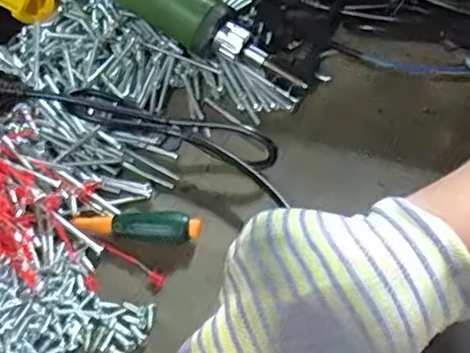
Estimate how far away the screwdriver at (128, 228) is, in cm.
31.9
